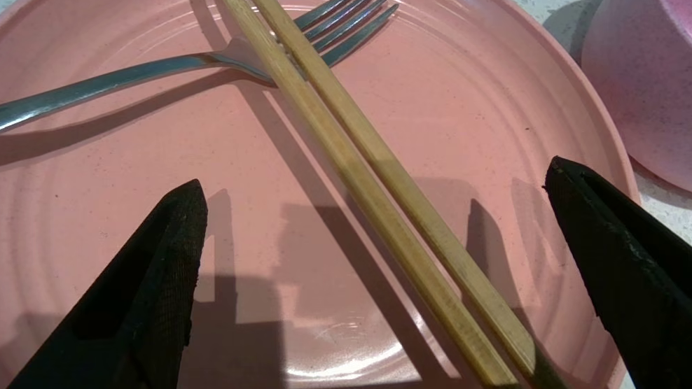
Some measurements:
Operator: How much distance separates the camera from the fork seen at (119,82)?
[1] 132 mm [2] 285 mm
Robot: [1]
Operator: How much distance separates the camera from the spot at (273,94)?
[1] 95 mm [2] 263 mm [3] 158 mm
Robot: [3]
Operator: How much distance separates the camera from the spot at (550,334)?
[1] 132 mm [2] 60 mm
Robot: [1]
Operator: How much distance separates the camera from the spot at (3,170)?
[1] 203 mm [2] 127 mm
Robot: [2]
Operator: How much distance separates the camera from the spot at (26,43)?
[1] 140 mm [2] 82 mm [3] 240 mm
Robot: [1]
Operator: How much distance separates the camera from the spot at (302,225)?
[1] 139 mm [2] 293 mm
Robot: [1]
